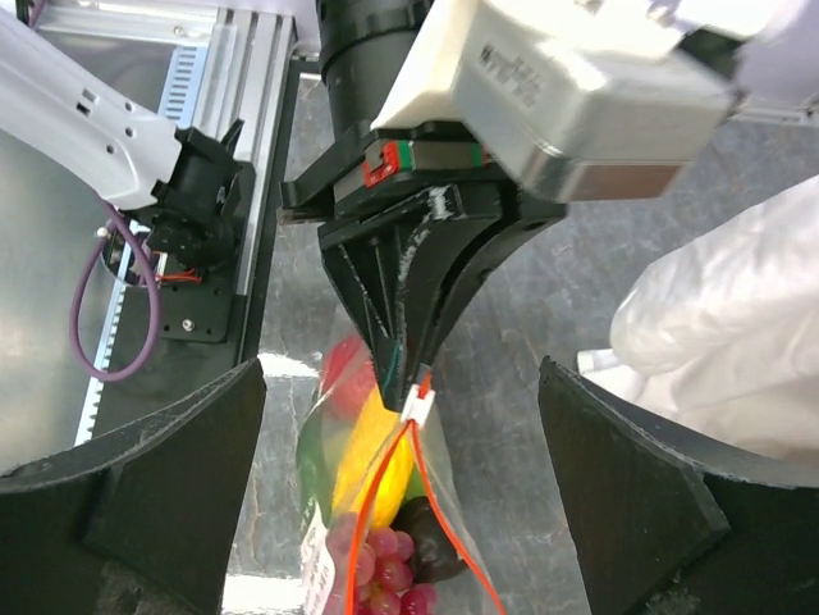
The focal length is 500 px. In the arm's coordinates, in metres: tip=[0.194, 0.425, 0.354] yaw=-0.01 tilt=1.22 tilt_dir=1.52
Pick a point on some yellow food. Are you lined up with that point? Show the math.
Yellow food: pixel (376, 423)
Spot straight below the gripper: (371, 443)
Gap right in the picture: about 0.003 m
Gap up in the picture: about 0.013 m
Picture right, in the arm's axes = (cos(yaw), sin(yaw)) = (cos(-0.01), sin(-0.01)) = (1.000, -0.010)
Picture up, in the arm's axes = (-sin(yaw), cos(yaw)) = (0.010, 1.000)
Move = gap right * picture right + gap up * picture up = 0.003 * (1.000, -0.010) + 0.013 * (0.010, 1.000) = (0.003, 0.013) m
Goal = tip + move = (0.194, 0.425) + (0.003, 0.013) = (0.197, 0.438) m
Length of the move = sqrt(0.003^2 + 0.013^2) = 0.013 m
Lined up (within 0.02 m)? 0.013 < 0.02, so yes
